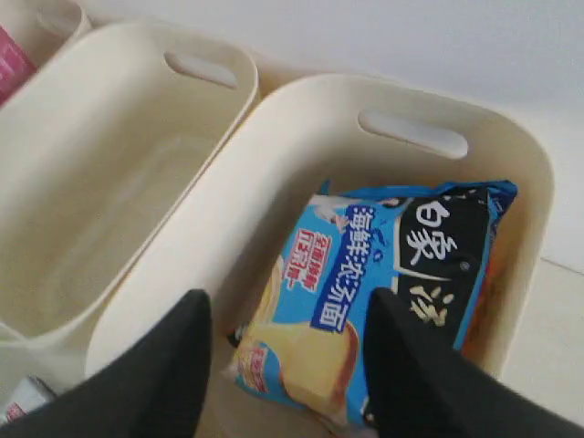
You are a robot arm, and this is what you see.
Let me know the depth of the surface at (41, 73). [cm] 34.9 cm
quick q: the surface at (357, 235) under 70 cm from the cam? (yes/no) yes
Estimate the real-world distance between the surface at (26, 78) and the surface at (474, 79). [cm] 37.3 cm
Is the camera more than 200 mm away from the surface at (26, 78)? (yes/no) yes
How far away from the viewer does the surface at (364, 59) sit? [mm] 276 mm
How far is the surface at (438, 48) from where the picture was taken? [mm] 242 mm
